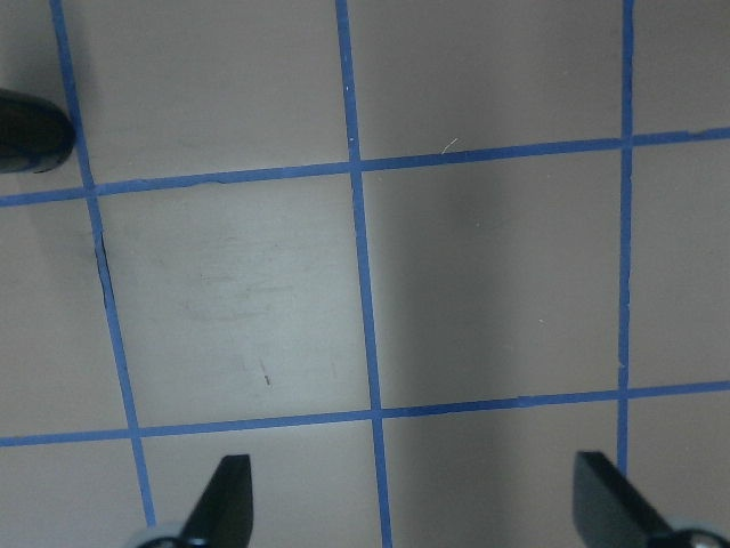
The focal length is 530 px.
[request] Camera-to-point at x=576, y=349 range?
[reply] About 503 mm from the camera.
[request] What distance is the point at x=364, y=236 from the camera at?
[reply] I'd say 483 mm.
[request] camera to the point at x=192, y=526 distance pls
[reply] 111 mm from the camera.
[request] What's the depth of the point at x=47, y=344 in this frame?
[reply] It's 504 mm away.
